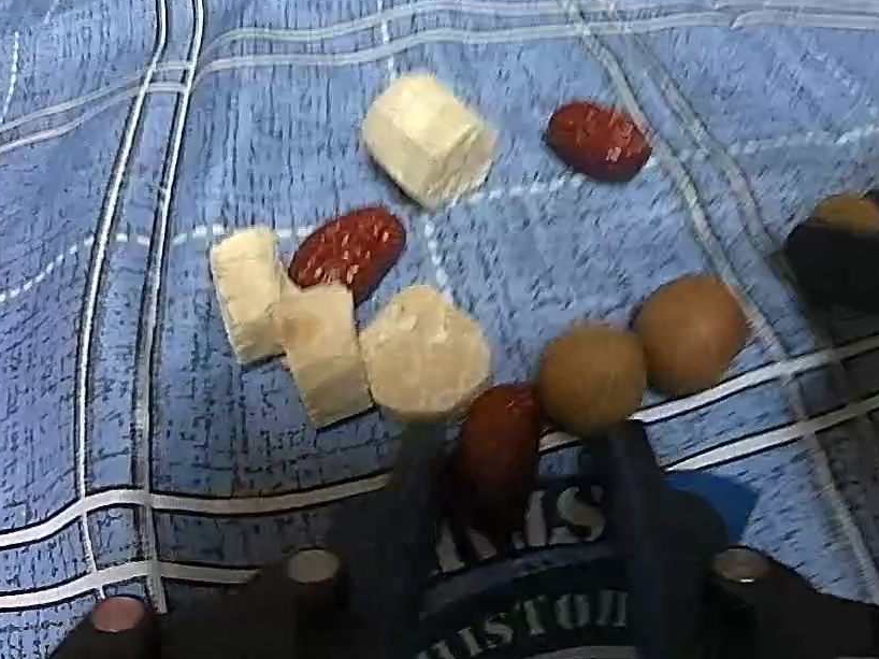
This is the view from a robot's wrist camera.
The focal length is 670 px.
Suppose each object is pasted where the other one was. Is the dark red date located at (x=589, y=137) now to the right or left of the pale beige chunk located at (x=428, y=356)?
left
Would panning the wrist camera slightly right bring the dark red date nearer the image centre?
yes
